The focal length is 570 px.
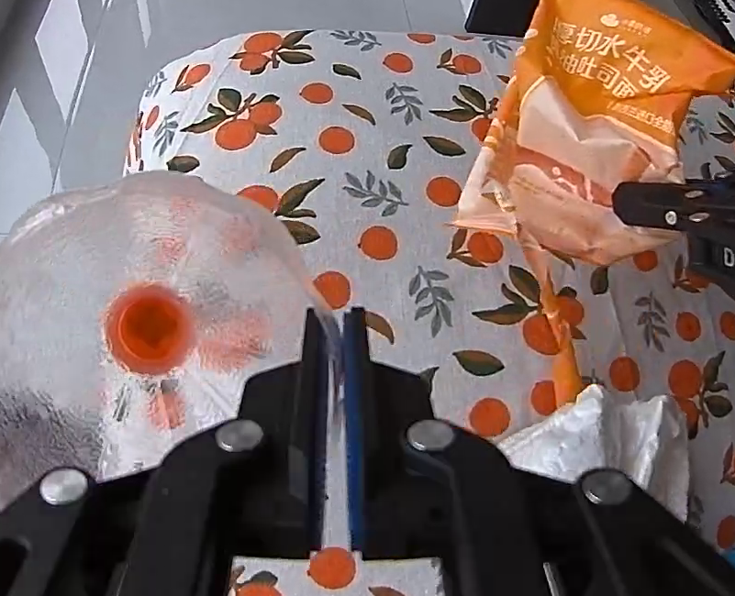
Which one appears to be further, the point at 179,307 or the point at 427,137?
the point at 427,137

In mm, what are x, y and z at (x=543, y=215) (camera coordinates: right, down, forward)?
(77, -34, 234)

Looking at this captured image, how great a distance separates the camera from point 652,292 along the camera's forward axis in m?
0.324

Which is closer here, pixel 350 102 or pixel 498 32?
pixel 350 102

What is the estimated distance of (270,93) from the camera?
1.132ft

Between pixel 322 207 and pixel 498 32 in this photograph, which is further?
pixel 498 32

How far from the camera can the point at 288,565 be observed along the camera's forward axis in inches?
9.49

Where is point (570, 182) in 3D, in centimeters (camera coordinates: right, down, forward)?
(8.8, -4.7, 22.9)

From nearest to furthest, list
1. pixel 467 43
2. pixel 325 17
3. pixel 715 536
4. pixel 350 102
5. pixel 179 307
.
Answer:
1. pixel 179 307
2. pixel 715 536
3. pixel 350 102
4. pixel 467 43
5. pixel 325 17

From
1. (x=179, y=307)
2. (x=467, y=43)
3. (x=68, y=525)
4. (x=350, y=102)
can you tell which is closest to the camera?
(x=68, y=525)

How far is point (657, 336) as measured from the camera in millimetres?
312

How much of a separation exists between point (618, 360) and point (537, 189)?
0.427 feet

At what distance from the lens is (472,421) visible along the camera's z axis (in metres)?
0.277

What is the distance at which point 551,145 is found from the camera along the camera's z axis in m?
0.226

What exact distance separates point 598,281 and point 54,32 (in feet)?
4.703

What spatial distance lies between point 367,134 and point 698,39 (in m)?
0.204

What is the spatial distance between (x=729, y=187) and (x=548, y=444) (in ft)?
0.409

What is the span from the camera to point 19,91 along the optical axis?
3.541ft

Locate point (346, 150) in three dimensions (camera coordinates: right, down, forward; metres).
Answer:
(-0.013, -0.088, 0.331)

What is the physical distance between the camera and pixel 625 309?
1.038 ft

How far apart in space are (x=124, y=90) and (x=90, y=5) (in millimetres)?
381

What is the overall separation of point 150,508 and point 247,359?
2.44 inches

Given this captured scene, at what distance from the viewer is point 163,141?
1.143 feet
